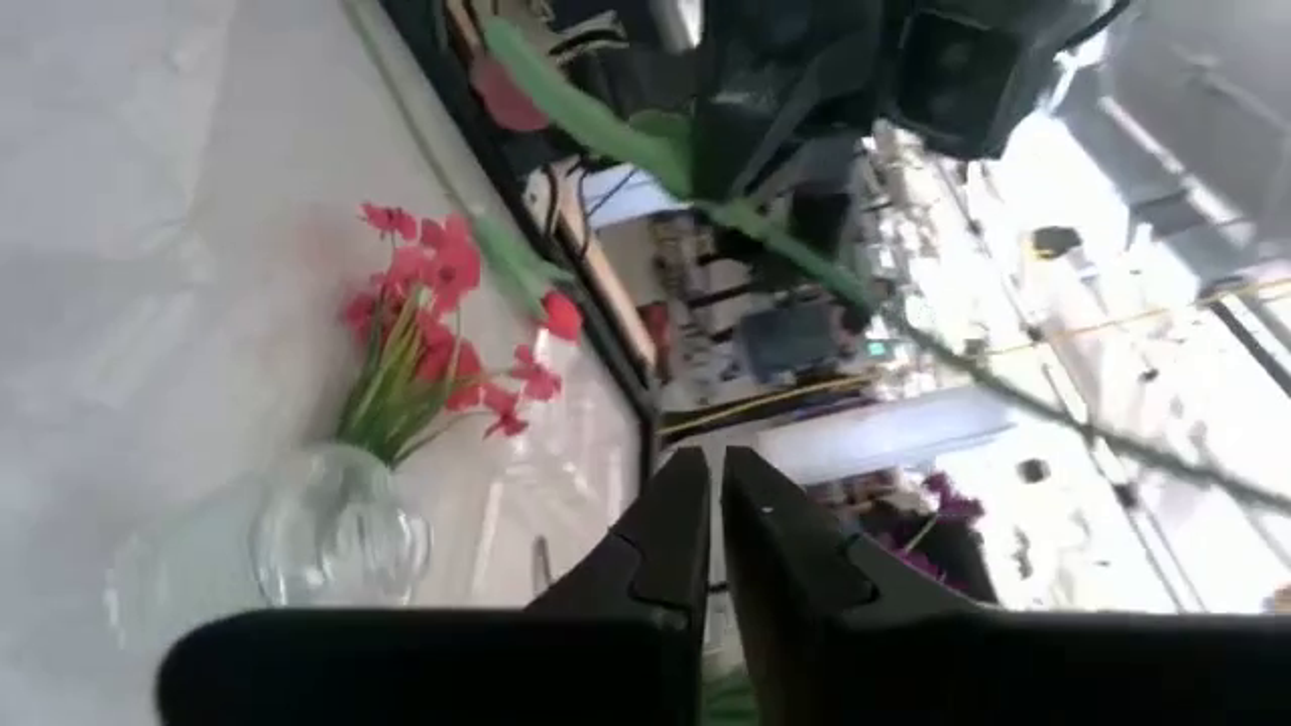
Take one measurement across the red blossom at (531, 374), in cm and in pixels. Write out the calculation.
True size ≈ 3.6 cm
Opposite edges: (514, 356), (554, 398)
Apparent size = √((554 - 514)² + (398 - 356)²) = 58 px
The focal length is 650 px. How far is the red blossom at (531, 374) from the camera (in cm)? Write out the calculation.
Distance from the camera = focal length · true size / apparent size = 650 · 3.6 / 58 = 40.3 cm
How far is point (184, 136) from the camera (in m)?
0.284
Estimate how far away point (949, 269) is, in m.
4.305
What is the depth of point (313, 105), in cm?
37.0
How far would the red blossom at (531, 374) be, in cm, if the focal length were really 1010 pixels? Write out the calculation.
Distance from the camera = focal length · true size / apparent size = 1010 · 3.6 / 58 = 62.7 cm
